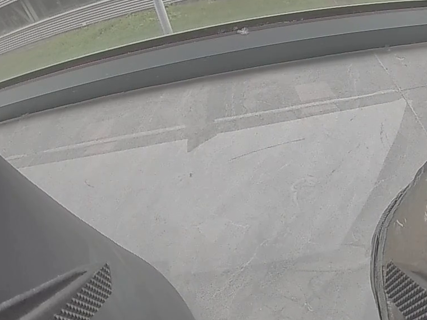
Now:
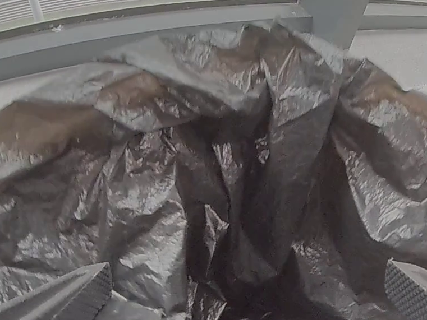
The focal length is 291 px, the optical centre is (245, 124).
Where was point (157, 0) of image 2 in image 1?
[331, 4]
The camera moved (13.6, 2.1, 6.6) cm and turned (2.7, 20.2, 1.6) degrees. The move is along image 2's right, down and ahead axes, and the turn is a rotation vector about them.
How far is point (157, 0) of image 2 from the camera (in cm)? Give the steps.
Match in image 1: (331, 4)
Lens distortion: too large to triangulate
Estimated depth ≈ 52.9 cm
